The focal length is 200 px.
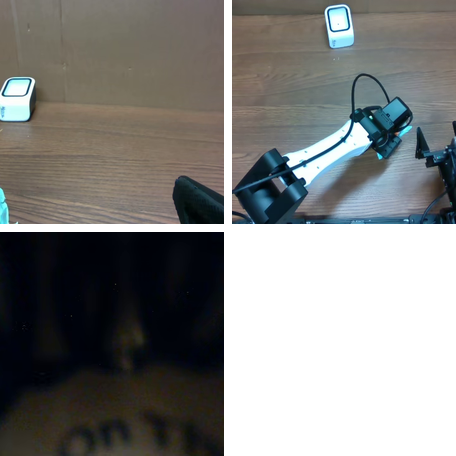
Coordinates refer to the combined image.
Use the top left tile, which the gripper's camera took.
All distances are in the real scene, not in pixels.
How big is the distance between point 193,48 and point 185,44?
0.02 meters

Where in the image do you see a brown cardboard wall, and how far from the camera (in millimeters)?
(148, 50), 559 millimeters

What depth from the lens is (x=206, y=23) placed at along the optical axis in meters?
0.53

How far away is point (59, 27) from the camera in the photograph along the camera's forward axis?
54.2 cm

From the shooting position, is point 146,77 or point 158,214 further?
point 146,77

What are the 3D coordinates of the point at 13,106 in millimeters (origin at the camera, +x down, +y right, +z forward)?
(-15, -249, 480)

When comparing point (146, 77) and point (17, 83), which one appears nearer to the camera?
point (17, 83)

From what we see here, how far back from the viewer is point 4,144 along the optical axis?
1.346 feet

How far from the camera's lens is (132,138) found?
18.51 inches

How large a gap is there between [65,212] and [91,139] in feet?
0.63

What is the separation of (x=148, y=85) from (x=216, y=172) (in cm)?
29.0

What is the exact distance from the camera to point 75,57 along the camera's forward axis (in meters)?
0.57

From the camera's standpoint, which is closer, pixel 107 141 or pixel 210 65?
pixel 107 141

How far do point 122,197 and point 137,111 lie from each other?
1.041ft

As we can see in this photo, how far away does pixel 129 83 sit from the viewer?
0.60m

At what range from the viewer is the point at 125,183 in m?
0.34

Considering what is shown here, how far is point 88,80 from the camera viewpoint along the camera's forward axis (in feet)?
1.97

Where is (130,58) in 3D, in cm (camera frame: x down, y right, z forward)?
(-14.6, 5.0, 57.0)
